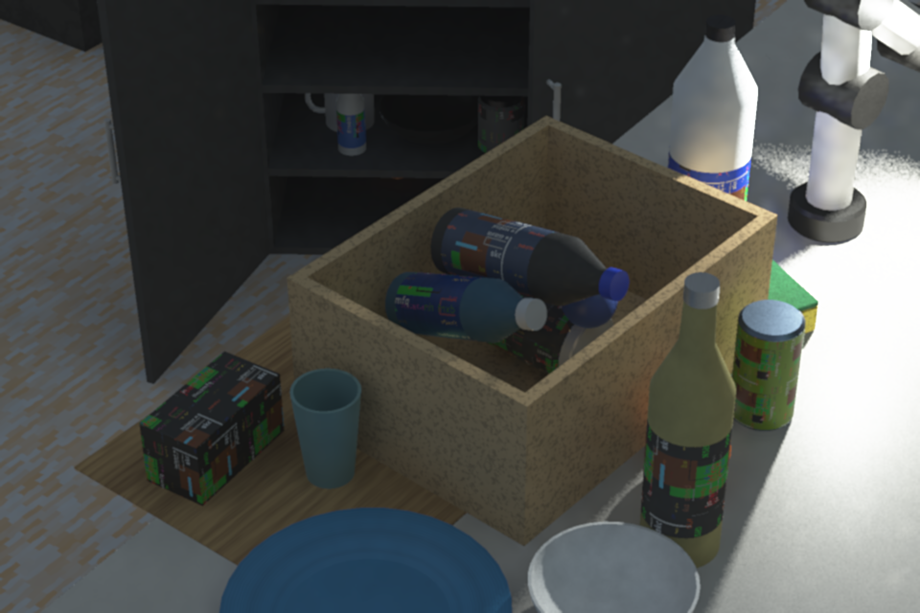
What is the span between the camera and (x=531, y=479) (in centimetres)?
174.6

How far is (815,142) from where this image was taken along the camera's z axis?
215.0cm

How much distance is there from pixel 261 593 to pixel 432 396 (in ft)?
0.79

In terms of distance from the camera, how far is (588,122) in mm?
3149

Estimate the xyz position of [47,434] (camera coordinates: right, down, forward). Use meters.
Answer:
(-0.674, 0.209, 3.114)

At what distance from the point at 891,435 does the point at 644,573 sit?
1.098 feet

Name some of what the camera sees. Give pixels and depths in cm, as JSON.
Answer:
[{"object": "bottle", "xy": [461, 306], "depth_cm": 184.0}]

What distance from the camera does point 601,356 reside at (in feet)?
5.76

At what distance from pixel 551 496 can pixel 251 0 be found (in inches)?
64.60

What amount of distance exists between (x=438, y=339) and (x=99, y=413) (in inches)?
49.77

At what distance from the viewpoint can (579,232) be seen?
211.8cm

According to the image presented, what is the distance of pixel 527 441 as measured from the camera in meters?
1.71

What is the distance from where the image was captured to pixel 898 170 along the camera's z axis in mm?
2313

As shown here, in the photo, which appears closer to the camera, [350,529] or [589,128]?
[350,529]

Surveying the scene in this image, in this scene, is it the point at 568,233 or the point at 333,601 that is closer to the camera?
the point at 333,601

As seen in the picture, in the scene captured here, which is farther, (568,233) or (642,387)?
(568,233)

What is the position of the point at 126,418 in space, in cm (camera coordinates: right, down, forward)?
(-55.1, 18.4, 314.6)

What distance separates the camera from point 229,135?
128.15 inches
